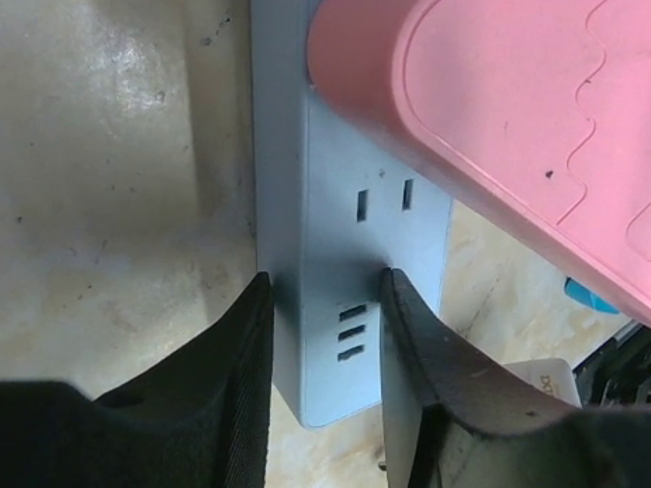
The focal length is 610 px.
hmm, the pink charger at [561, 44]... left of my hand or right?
right
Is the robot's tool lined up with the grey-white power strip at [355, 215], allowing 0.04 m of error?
Yes
